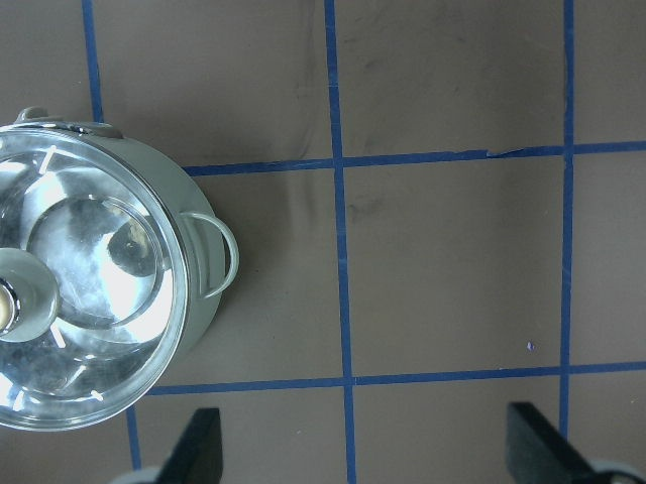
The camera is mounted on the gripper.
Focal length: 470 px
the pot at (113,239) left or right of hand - left
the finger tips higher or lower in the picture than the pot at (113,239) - lower
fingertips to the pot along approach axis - 0.293m
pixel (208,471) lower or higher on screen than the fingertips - lower
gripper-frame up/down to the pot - up: 0.034m
